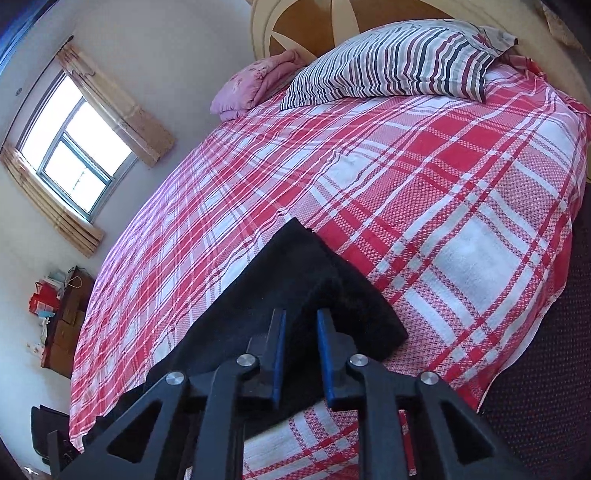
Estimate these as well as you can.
The scene depth at the surface at x=410, y=216 is 14 cm.
Seen from the camera, the surface at x=167, y=77 lies at a depth of 155 cm.
The range offset of the surface at x=289, y=149 beyond the surface at x=229, y=401 is 38 cm.
The straight-line distance between the surface at x=229, y=401 and the surface at x=361, y=82 is 49 cm.
The depth gap between the surface at x=438, y=214 and the farther surface at x=361, y=82 is 24 cm.
The surface at x=289, y=149 and the surface at x=438, y=214 are 36 cm apart.
The camera is separated from the surface at x=403, y=366 by 9 cm.
